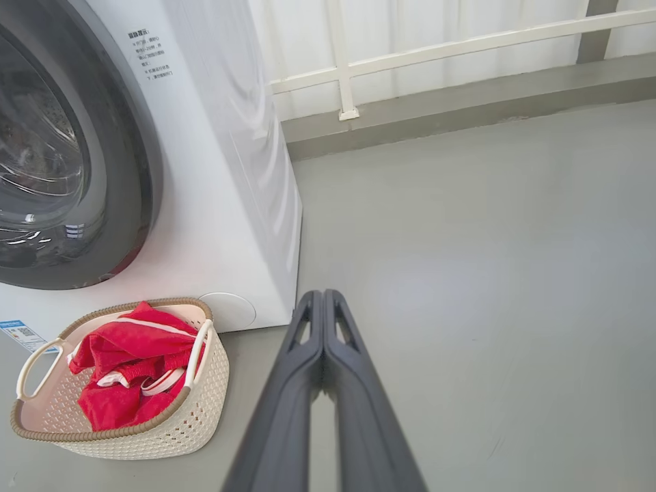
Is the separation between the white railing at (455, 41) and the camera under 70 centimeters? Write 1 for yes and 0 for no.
0
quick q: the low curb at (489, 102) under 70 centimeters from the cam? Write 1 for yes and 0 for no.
0
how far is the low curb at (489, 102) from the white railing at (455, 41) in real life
26.2 centimeters.
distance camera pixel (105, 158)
38.9 centimeters.
